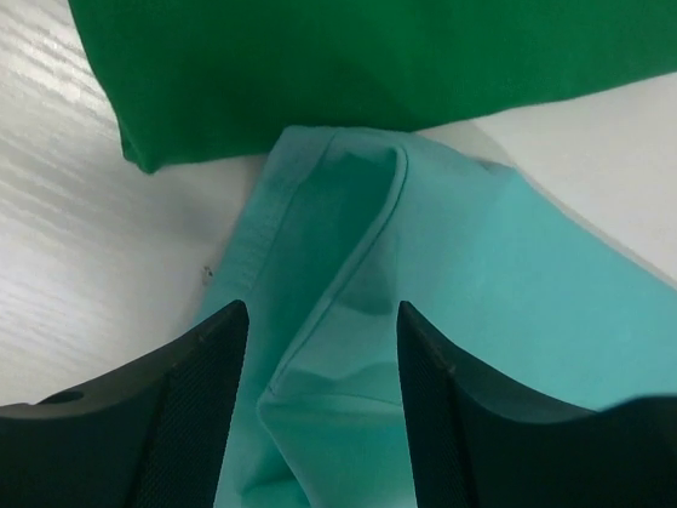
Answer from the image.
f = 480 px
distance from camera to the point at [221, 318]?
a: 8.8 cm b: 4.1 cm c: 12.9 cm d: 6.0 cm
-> c: 12.9 cm
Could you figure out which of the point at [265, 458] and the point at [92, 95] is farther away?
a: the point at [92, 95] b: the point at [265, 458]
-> b: the point at [265, 458]
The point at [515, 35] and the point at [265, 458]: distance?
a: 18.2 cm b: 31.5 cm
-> a: 18.2 cm
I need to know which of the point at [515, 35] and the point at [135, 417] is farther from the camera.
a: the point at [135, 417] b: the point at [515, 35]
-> b: the point at [515, 35]
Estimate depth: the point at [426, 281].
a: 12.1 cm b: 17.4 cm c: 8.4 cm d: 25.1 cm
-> b: 17.4 cm
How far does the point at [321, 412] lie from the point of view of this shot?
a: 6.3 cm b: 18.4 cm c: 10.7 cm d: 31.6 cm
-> b: 18.4 cm
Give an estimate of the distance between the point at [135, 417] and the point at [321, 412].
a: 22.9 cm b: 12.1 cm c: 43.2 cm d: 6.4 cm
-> b: 12.1 cm
